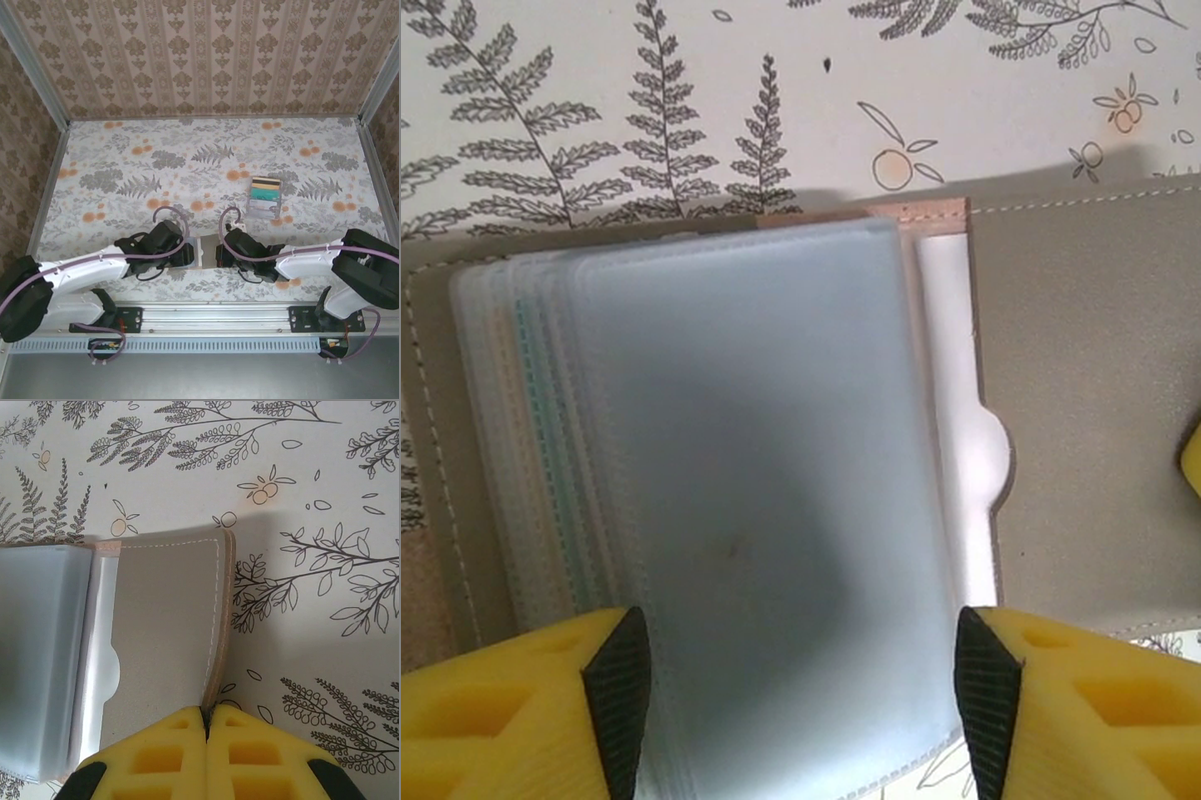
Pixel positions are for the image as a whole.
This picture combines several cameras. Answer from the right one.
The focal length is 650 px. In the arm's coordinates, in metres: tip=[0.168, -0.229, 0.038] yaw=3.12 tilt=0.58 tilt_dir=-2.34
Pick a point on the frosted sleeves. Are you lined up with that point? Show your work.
Frosted sleeves: at (751, 499)
Where the gripper would land: (771, 611)
Error right in the image ~ -0.003 m
Error up in the image ~ 0.019 m
Image right, in the arm's axes = (cos(yaw), sin(yaw)) = (cos(3.12), sin(3.12)) = (-1.000, 0.022)
Image up, in the arm's axes = (-sin(yaw), cos(yaw)) = (-0.022, -1.000)
Move = error right * image right + error up * image up = -0.003 * (-1.000, 0.022) + 0.019 * (-0.022, -1.000) = (0.003, -0.019) m
Target = tip + move = (0.168, -0.229) + (0.003, -0.019) = (0.171, -0.248) m
Length of the move = sqrt(0.003**2 + (-0.019)**2) = 0.019 m
Lined up (within 0.02 m)? 0.019 < 0.02, so yes
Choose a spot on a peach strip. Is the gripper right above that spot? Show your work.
Peach strip: at (908, 211)
Where the gripper would land: (771, 611)
Error right in the image ~ 0.035 m
Error up in the image ~ 0.070 m
Image right, in the arm's axes = (cos(yaw), sin(yaw)) = (cos(3.12), sin(3.12)) = (-1.000, 0.022)
Image up, in the arm's axes = (-sin(yaw), cos(yaw)) = (-0.022, -1.000)
Move = error right * image right + error up * image up = 0.035 * (-1.000, 0.022) + 0.070 * (-0.022, -1.000) = (-0.037, -0.069) m
Target = tip + move = (0.168, -0.229) + (-0.037, -0.069) = (0.131, -0.298) m
Length of the move = sqrt((-0.037)**2 + (-0.069)**2) = 0.078 m
Lined up (within 0.02 m)? 0.078 >= 0.02, so no
